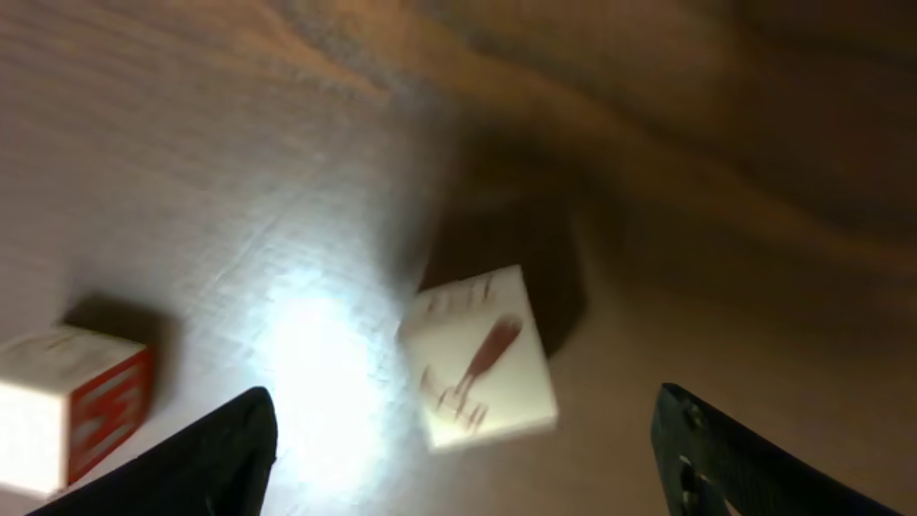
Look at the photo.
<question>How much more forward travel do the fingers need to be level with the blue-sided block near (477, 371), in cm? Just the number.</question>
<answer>1.0</answer>
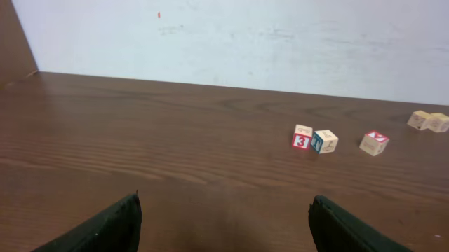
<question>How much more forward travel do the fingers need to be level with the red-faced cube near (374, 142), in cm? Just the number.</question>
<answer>26.7</answer>
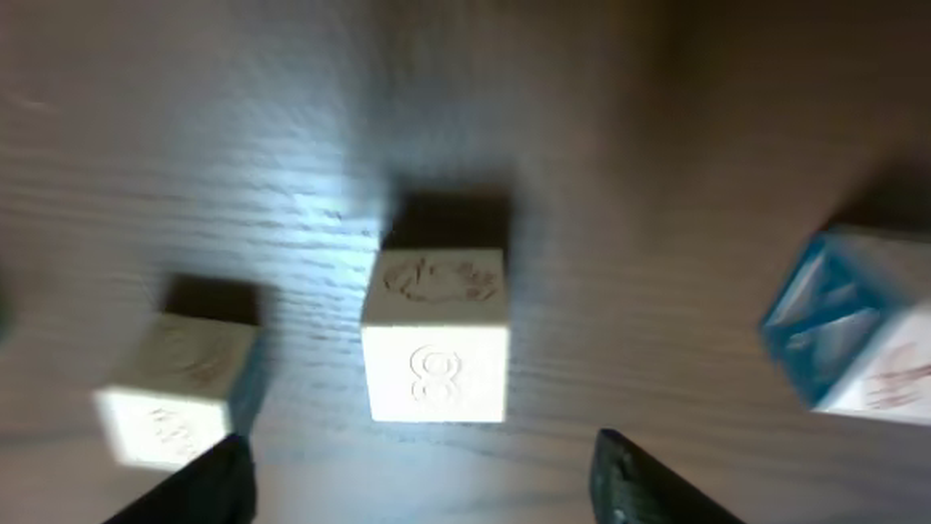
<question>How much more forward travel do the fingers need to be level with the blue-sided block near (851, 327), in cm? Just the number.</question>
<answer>2.1</answer>
